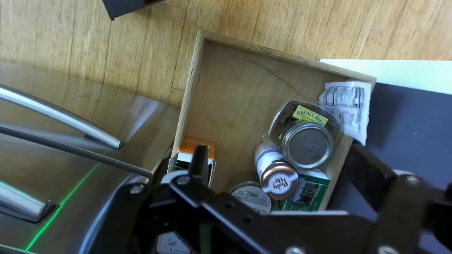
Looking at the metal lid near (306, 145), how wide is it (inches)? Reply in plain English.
The width of the metal lid near (306, 145) is 3 inches.
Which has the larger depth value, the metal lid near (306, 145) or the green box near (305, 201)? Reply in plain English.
Measured from the camera, the farther of the metal lid near (306, 145) and the green box near (305, 201) is the green box.
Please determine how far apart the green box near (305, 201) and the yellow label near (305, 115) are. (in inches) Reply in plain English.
The estimated distance from the yellow label near (305, 115) to the green box near (305, 201) is 7 inches.
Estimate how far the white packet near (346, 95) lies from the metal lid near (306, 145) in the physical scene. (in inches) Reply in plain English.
From the metal lid near (306, 145) to the white packet near (346, 95) it is 5 inches.
